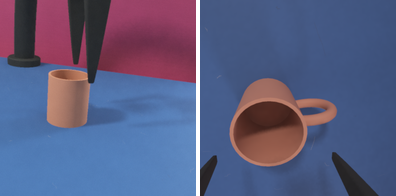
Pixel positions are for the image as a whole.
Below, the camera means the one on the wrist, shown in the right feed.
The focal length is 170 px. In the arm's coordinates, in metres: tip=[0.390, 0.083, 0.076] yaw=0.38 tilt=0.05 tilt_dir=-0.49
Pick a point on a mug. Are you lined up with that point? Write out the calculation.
Mug: at (273, 123)
Where the gripper would land: (271, 120)
Offset right in the image ≈ 0.003 m
Offset up in the image ≈ -0.004 m
Image right, in the arm's axes = (cos(yaw), sin(yaw)) = (cos(0.38), sin(0.38)) = (0.929, 0.371)
Image up, in the arm's axes = (-sin(yaw), cos(yaw)) = (-0.371, 0.929)
Move = offset right × image right + offset up × image up = 0.003 × (0.929, 0.371) + (-0.004) × (-0.371, 0.929) = (0.004, -0.003) m
Target = tip + move = (0.390, 0.083) + (0.004, -0.003) = (0.394, 0.080) m
Distance to move = √(0.004² + (-0.003)²) = 0.005 m
Lined up (within 0.02 m)? 0.005 < 0.02, so yes
